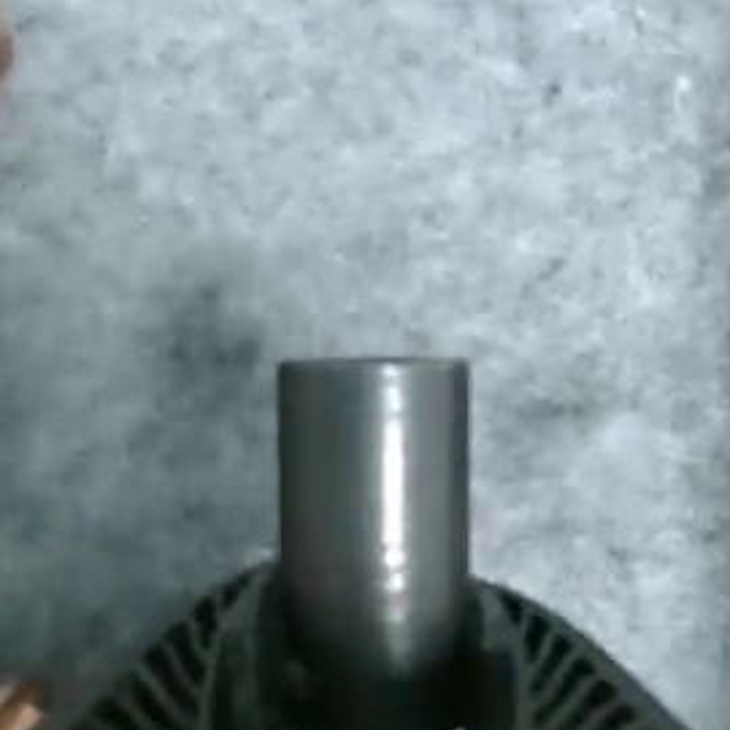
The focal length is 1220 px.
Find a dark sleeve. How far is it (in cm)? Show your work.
Pixel: (371, 515)
Endpoints: (279, 551), (469, 551)
Size in pixels = 469 − 279 = 190 px
Physical size ≈ 1.9 cm
Depth = focal length × physical size / size in pixels = 1220 × 1.9 / 190 = 12.2 cm
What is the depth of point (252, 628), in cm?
11.0
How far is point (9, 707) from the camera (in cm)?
13.6
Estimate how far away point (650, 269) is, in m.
0.18
